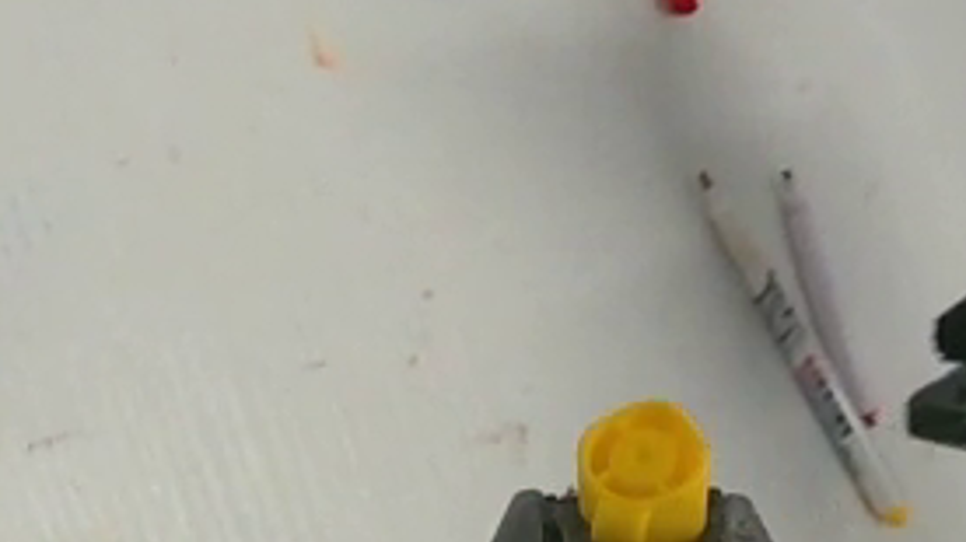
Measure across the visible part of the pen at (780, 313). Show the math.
Actual size ≈ 12.9 cm
Opposite edges: (704, 173), (897, 526)
Size in the image = √((897 − 704)² + (526 − 173)²) = 402 px
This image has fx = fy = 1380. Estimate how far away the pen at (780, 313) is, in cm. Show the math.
Distance from the camera = focal length × actual size ÷ size in the image = 1380 × 12.9 ÷ 402 = 44.3 cm
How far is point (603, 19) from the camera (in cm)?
38.5
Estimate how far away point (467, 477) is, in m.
0.304
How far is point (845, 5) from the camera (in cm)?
50.8
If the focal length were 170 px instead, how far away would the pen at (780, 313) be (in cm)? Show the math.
Distance from the camera = focal length × actual size ÷ size in the image = 170 × 12.9 ÷ 402 = 5.5 cm
